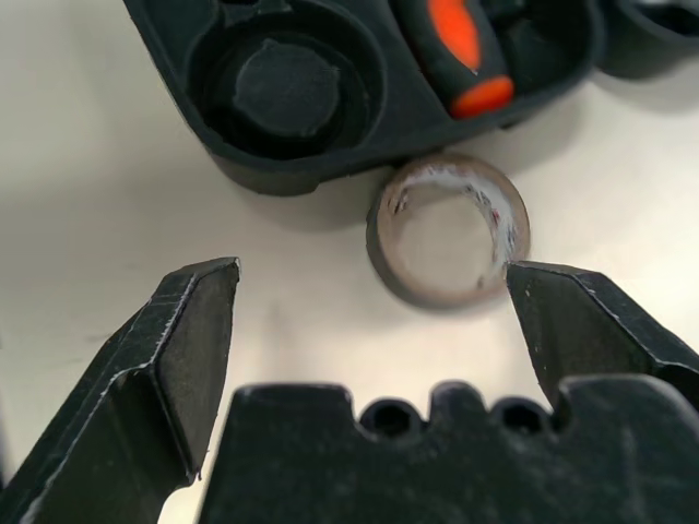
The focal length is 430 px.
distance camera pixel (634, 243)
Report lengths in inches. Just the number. 5.9
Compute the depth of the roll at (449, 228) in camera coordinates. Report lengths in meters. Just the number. 0.139
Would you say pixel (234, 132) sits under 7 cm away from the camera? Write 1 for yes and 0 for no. 0
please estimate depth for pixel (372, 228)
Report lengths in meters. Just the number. 0.134
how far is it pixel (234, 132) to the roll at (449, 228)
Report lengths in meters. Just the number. 0.073
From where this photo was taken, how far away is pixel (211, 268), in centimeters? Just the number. 8.8
